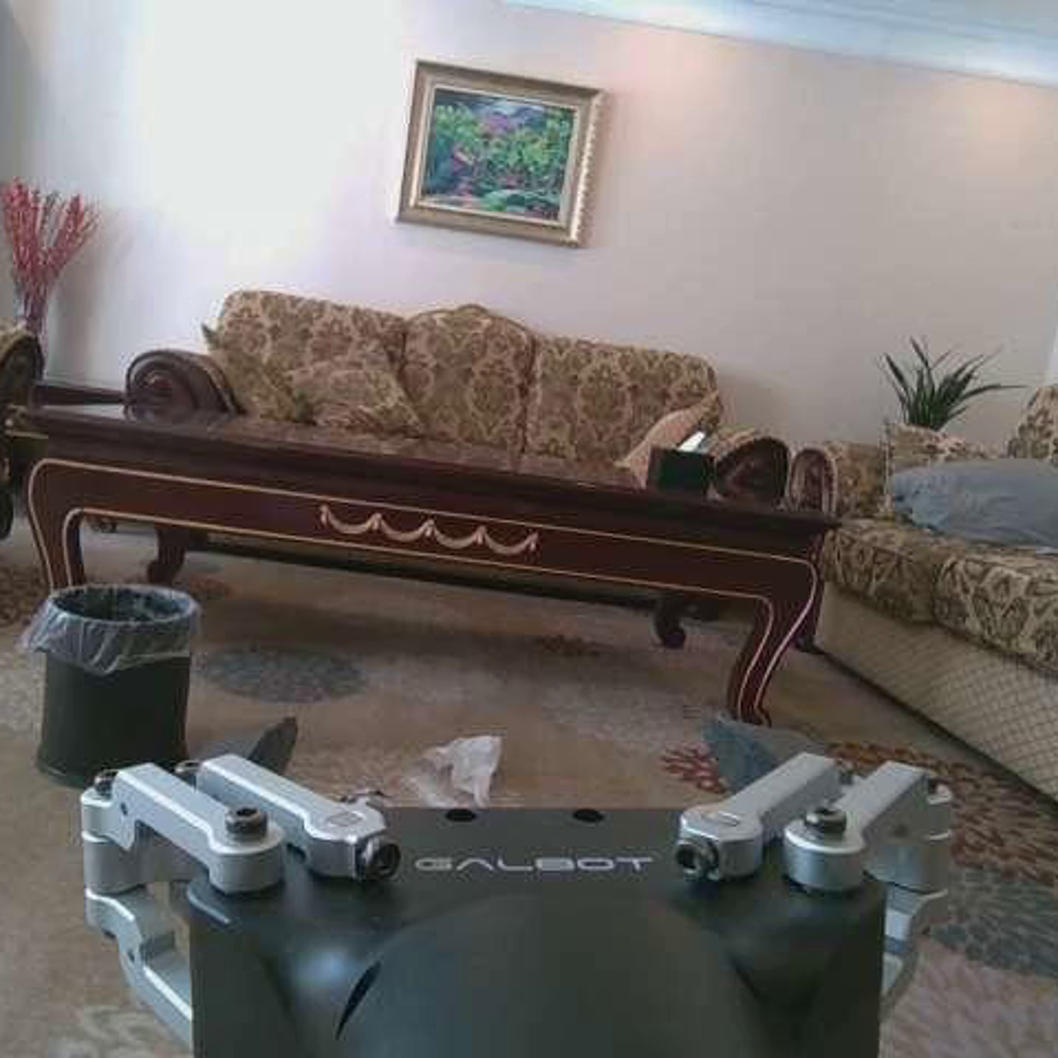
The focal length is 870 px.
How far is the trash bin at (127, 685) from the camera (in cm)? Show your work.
Actual size ≈ 20.3 cm
Opposite edges: (45, 685), (188, 685)
Apparent size = 188 - 45 = 143 px
Depth = focal length · actual size / apparent size = 870 · 20.3 / 143 = 123.5 cm
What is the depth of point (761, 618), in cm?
185.1
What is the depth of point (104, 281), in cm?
369.7
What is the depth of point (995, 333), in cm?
379.2
